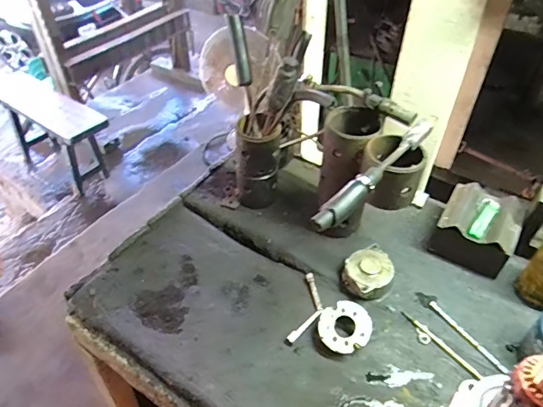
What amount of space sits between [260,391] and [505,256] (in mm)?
447

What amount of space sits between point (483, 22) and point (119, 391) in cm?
118.6

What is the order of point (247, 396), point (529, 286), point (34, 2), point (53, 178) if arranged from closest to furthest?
point (247, 396), point (529, 286), point (34, 2), point (53, 178)

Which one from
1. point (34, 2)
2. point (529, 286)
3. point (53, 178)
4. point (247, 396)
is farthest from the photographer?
point (53, 178)

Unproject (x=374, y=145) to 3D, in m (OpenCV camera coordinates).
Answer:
(0.154, -0.086, 0.648)

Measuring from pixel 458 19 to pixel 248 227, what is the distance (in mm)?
538

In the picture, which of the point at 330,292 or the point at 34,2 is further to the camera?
the point at 34,2

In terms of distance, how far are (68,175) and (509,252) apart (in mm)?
2444

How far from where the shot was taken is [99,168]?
260.6 centimetres

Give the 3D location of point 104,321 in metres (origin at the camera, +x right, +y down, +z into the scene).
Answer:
(-0.270, 0.191, 0.701)

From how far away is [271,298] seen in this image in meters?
0.737

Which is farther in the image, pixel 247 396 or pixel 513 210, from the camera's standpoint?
pixel 513 210

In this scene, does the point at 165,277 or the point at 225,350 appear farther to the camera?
the point at 165,277

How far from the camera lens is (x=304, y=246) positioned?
81.8 centimetres

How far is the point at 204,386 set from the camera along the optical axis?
2.041ft

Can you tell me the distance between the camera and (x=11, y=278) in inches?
83.12

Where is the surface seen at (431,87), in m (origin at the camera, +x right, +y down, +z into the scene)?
(0.321, -0.233, 0.872)

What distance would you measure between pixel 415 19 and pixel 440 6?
5.2 cm

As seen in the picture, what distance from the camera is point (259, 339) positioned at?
68.3 centimetres

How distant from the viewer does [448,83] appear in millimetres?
859

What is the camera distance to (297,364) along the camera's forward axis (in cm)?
66.4

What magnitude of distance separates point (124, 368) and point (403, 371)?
16.84 inches

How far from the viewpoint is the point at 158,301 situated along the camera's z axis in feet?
2.428
